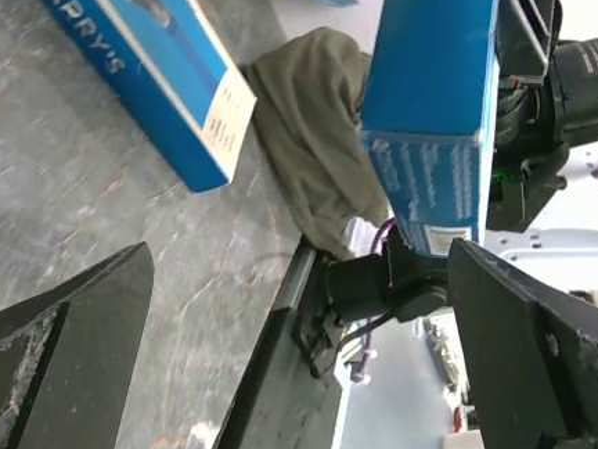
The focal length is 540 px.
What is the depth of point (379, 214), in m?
0.655
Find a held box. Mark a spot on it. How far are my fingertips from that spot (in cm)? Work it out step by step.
Where the fingertips would meet: at (299, 255), depth ≈ 14.9 cm
Held box: at (442, 35), depth ≈ 16.9 cm
Forward = object depth − fingertip depth = 16.9 − 14.9 = 2.0 cm
Right of the fingertips ≈ 4.4 cm
Down from the fingertips ≈ -6.6 cm
Distance = √(forward² + right² + down²) = √(2.0² + 4.4² + (-6.6)²) = 8.2 cm
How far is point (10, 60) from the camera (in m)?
0.280
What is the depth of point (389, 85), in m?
0.166
